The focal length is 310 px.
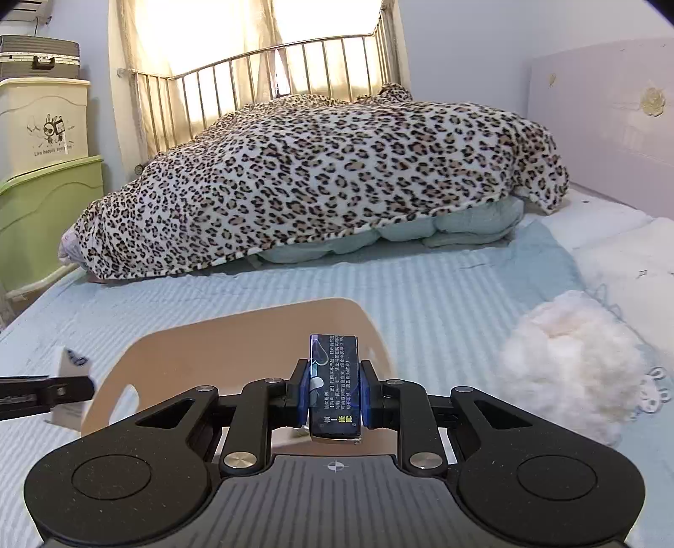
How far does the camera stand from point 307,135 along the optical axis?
653mm

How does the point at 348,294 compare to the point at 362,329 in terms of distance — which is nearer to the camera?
the point at 362,329

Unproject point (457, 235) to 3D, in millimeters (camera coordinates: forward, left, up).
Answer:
(726, -298, 150)

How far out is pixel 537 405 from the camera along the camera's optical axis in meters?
0.213

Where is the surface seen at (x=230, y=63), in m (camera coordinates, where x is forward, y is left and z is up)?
(1.506, 0.669, 1.476)

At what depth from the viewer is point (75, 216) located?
1.011 metres

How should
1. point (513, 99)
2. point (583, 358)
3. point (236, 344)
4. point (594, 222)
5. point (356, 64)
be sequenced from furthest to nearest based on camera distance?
point (356, 64), point (513, 99), point (594, 222), point (236, 344), point (583, 358)

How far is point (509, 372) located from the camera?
0.774ft

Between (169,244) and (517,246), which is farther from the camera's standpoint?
(169,244)

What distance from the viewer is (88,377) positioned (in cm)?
13.9

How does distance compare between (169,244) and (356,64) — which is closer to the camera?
(169,244)

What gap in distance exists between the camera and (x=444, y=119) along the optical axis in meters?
0.588

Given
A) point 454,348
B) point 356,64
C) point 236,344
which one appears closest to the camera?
point 236,344

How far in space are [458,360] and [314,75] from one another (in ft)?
6.109

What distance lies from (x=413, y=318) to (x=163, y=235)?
650mm

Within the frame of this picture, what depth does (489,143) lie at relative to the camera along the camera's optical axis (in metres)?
0.569

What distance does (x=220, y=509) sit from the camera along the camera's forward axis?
42 mm

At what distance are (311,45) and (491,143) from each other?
5.130ft

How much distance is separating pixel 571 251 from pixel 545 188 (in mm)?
195

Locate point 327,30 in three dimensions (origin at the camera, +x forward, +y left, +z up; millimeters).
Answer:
(1414, 51, 1619)

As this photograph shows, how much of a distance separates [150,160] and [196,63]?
854mm

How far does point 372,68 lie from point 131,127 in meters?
1.424

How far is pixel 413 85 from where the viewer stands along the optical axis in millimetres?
1059
